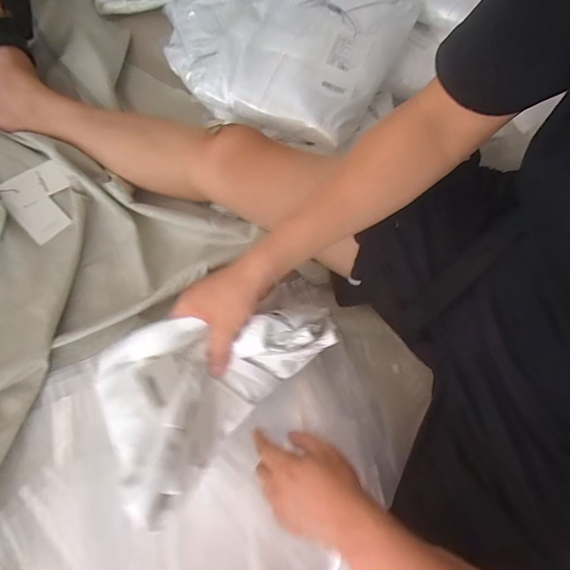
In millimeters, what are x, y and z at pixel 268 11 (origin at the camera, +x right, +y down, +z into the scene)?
(-27, -473, 657)

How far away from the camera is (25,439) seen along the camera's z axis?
1.745 ft

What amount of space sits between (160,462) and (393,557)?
234mm

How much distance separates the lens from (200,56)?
2.241 ft

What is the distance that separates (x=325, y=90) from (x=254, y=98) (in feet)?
0.38

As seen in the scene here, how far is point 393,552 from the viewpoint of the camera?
31.9 centimetres

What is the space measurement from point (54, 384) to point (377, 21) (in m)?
0.75

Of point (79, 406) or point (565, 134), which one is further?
point (79, 406)

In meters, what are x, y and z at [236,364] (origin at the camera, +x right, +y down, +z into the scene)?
(-0.060, 0.099, 0.487)

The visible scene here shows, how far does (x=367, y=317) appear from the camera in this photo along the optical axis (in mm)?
591

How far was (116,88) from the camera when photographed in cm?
75.0

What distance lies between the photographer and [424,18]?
674 millimetres

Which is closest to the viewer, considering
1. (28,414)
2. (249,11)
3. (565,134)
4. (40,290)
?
(565,134)

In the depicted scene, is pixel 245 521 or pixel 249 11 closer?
pixel 245 521

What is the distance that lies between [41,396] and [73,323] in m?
0.11

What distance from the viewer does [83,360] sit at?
1.892ft

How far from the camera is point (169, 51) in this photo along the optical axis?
0.77 metres

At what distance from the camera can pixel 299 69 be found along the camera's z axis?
60.6 cm

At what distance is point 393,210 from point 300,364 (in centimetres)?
22.2

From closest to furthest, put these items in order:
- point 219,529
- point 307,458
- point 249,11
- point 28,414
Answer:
point 307,458
point 219,529
point 28,414
point 249,11

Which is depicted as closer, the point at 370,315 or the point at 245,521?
the point at 245,521

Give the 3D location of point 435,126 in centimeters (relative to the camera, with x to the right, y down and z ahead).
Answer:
(15.5, -16.3, 38.7)

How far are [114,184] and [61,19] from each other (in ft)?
1.56
